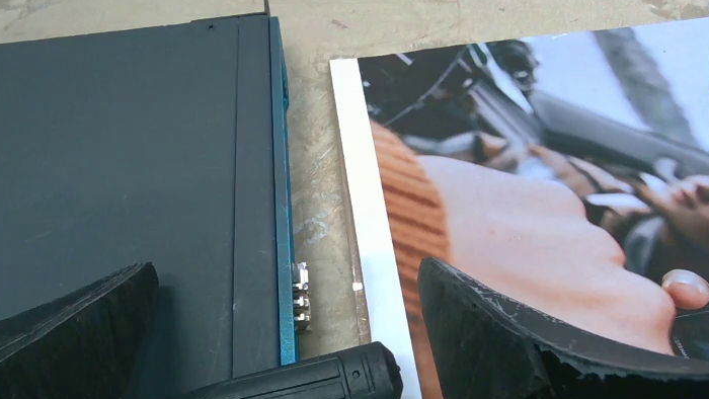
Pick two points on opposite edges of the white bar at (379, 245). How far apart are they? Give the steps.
Real span ≈ 1.5 cm
Endpoints: (358, 249), (391, 244)
Span in pixels = sqrt((391 - 358)^2 + (249 - 244)^2) = 33 px
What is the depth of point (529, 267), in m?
0.19
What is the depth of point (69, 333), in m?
0.09
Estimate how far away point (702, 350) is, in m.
0.17
